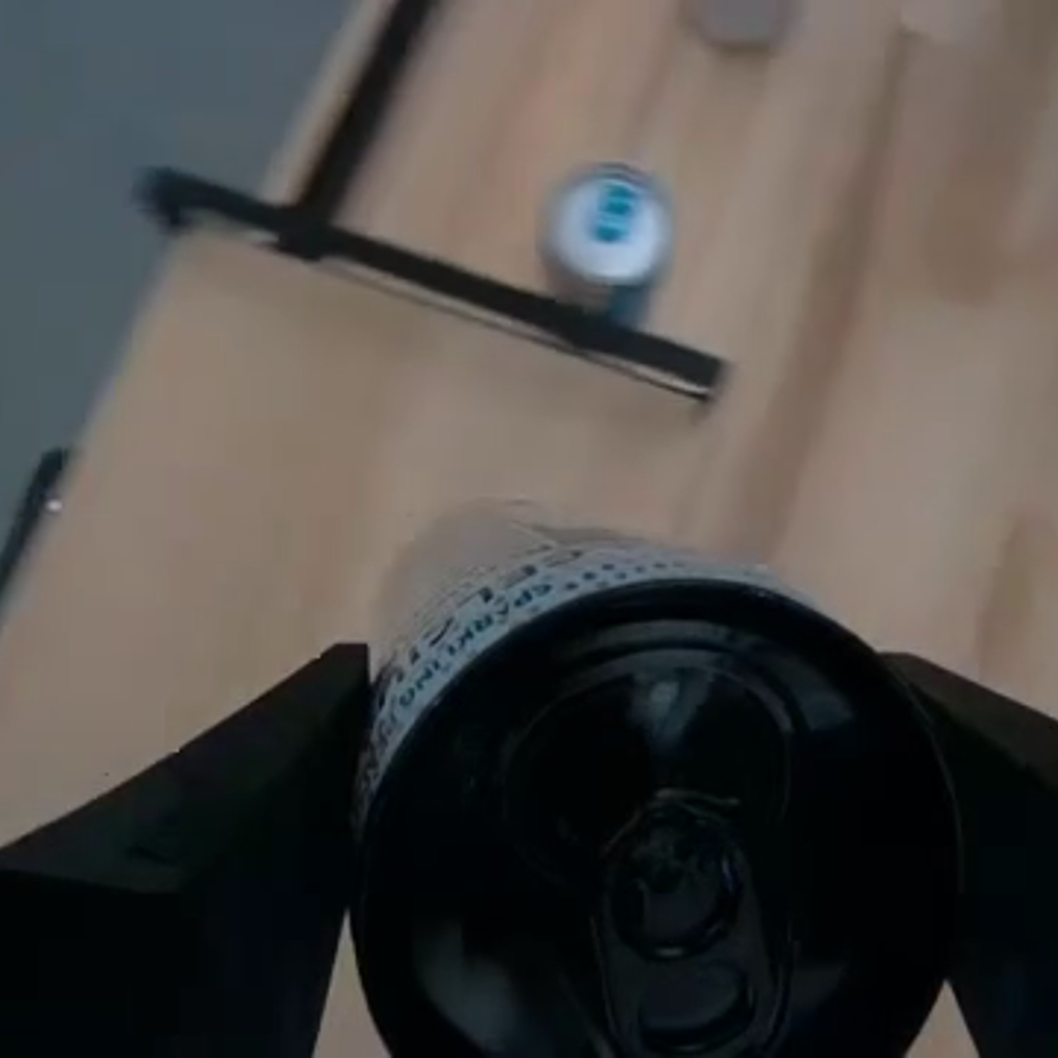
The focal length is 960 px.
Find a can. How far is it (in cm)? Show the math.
Position in the image: (609, 207)
Edge pixels: (548, 212), (667, 262)
Span in the image = √((667 - 548)² + (262 - 212)²) = 129 px
True span ≈ 5.0 cm
Depth = focal length · true span / span in the image = 960 · 5.0 / 129 = 37.2 cm
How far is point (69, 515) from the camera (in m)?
0.317
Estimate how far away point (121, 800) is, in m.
0.068
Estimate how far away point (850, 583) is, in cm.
47.9
